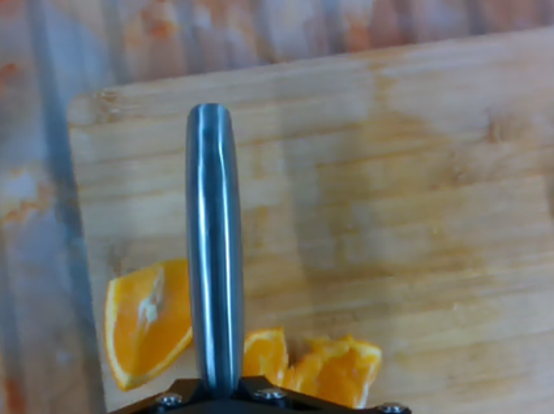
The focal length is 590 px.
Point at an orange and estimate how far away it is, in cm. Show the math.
Pixel: (147, 298)
Opposite edges: (144, 269), (150, 379)
Apparent size = √((150 − 144)² + (379 − 269)²) = 110 px
True size ≈ 5.1 cm
Distance from the camera = focal length × true size ÷ apparent size = 590 × 5.1 ÷ 110 = 27.4 cm
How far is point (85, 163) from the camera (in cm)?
30.8
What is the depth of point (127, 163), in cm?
30.8
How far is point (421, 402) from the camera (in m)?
0.31
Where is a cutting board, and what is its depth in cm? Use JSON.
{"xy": [439, 241], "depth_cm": 31.2}
